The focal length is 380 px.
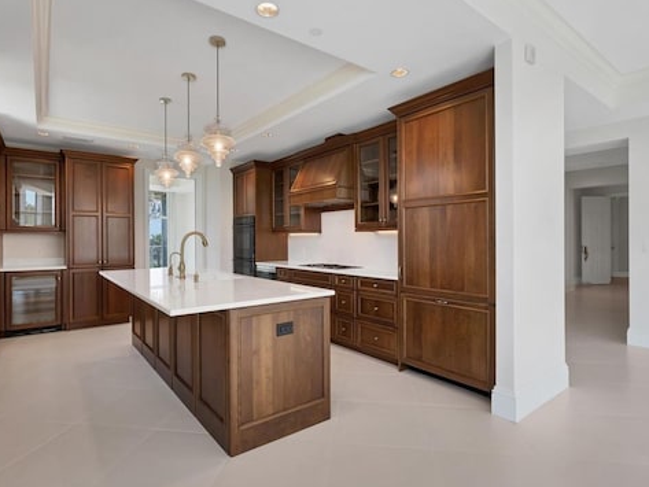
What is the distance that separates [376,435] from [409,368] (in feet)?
4.26

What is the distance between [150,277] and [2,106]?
2449 mm

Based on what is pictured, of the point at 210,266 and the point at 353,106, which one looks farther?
the point at 210,266

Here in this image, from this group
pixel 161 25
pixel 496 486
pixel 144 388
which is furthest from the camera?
pixel 144 388

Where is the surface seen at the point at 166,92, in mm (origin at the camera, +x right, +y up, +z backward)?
(-1635, 1566, -3877)

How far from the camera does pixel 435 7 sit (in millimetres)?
2201

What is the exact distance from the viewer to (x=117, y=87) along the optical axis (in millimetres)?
3687

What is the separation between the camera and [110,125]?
4951 mm

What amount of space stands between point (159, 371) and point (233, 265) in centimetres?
342

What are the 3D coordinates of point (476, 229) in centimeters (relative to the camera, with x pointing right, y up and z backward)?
(116, 11, -298)

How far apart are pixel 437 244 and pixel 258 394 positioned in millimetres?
1861

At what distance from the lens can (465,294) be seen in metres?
3.06

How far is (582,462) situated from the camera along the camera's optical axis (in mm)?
2205

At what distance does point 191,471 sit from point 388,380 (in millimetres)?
1842

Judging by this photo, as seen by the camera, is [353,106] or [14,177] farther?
[14,177]

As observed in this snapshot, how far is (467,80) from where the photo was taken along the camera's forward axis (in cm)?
293

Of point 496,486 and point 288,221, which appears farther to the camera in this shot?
point 288,221

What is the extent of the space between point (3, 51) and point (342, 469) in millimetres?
3600

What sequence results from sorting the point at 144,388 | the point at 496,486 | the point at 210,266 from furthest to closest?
the point at 210,266
the point at 144,388
the point at 496,486

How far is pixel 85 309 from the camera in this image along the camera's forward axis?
533 cm

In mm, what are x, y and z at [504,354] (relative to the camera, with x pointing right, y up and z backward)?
(1246, -768, -2740)

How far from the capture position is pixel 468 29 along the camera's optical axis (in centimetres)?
244

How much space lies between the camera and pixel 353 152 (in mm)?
4574
